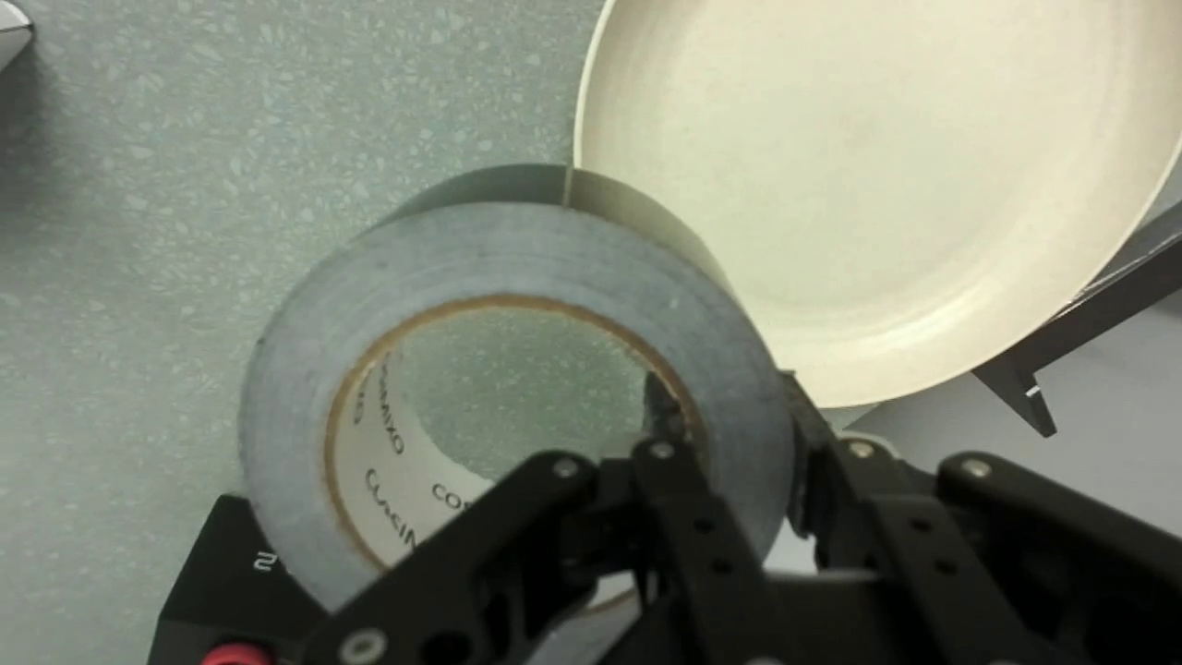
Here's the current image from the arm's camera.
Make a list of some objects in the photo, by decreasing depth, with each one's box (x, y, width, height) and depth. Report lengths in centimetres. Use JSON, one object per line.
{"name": "black metal bracket", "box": [974, 204, 208, 233], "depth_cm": 46.5}
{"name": "cream plate", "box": [574, 0, 608, 407], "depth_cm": 31.3}

